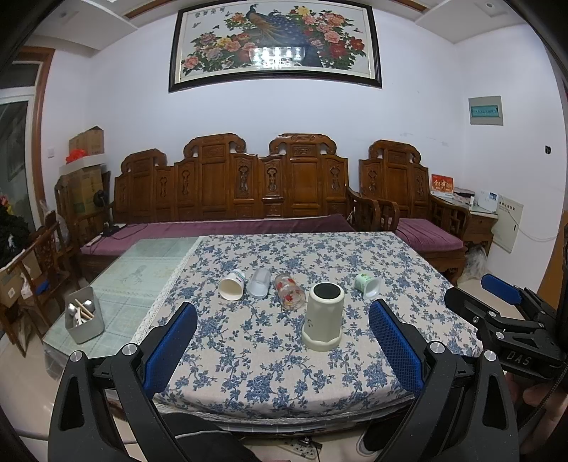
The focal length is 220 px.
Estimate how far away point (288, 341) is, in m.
0.46
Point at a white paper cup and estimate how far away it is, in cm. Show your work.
Position in the image: (233, 284)
Edges: (219, 283), (245, 286)
Size in the image = √((245 − 219)² + (286 − 283)²) = 26 px
Actual size ≈ 7.3 cm
Depth = focal length × actual size ÷ size in the image = 220 × 7.3 ÷ 26 = 61.8 cm
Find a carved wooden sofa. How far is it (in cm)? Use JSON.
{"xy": [231, 188], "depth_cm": 163.5}
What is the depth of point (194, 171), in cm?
159.8
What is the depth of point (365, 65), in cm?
130.0
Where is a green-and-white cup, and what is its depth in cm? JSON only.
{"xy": [367, 284], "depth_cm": 57.6}
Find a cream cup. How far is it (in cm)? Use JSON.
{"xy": [324, 317], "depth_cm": 39.3}
